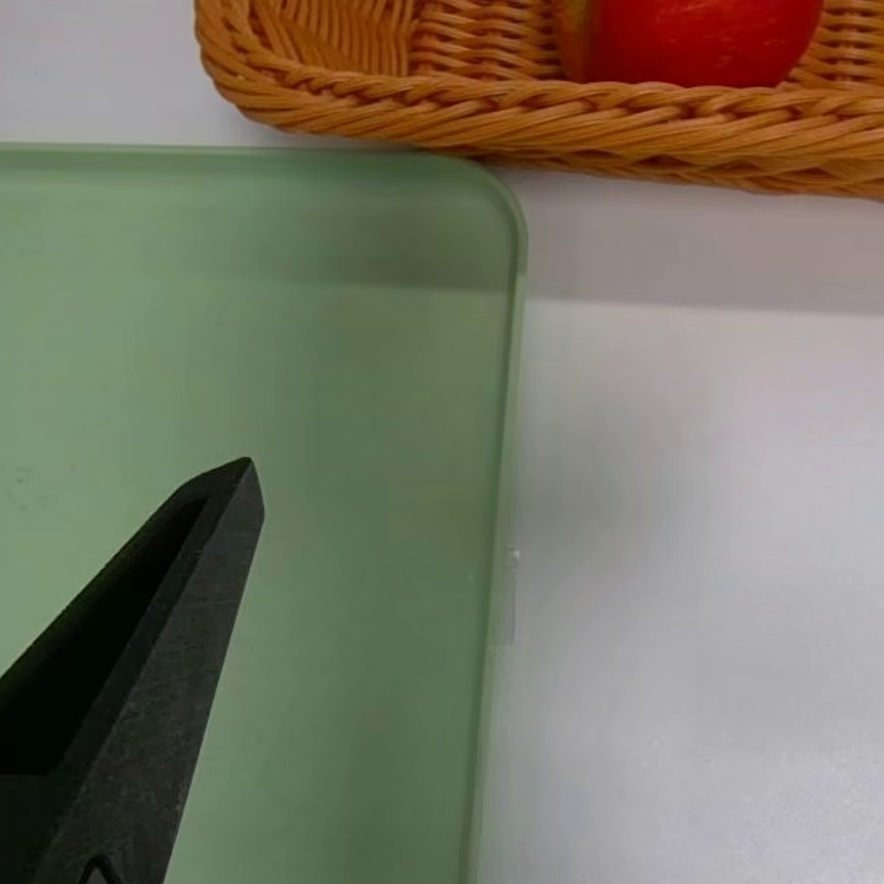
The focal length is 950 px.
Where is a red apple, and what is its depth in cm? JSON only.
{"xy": [653, 48], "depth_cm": 24.7}
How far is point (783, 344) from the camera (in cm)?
30.8
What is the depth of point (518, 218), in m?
0.315
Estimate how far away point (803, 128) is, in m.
0.226
